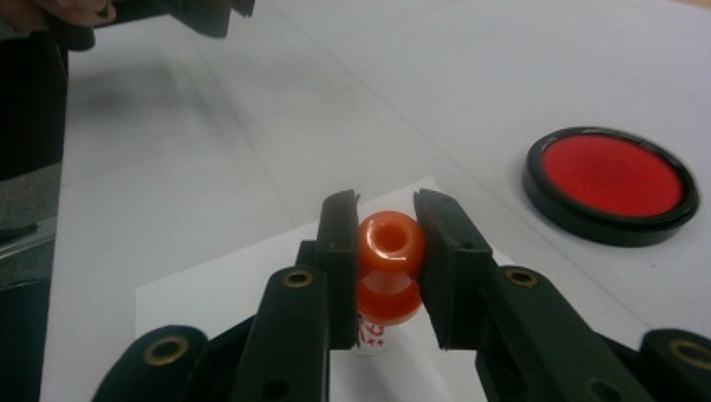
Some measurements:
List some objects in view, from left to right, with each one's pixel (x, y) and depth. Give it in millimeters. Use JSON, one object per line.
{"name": "white paper sheet", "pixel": [213, 297], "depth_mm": 151}
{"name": "red ink pad", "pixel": [609, 186], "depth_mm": 161}

